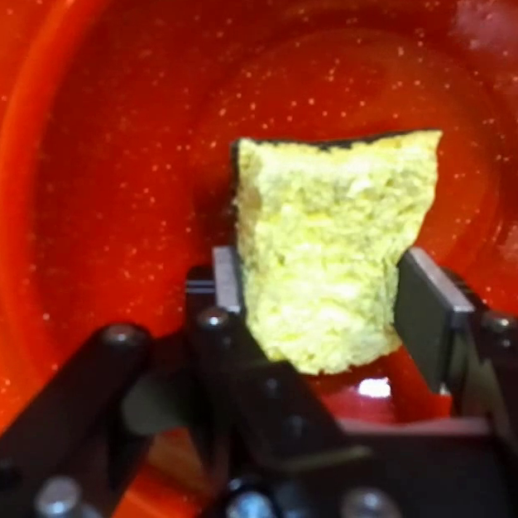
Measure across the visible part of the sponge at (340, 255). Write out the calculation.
True size ≈ 6.3 cm
Endpoints: (336, 144), (346, 369)
Size in pixels = √((346 - 336)² + (369 - 144)²) = 225 px
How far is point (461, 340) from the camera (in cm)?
12.8
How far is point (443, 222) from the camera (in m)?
0.18
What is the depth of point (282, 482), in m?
0.08
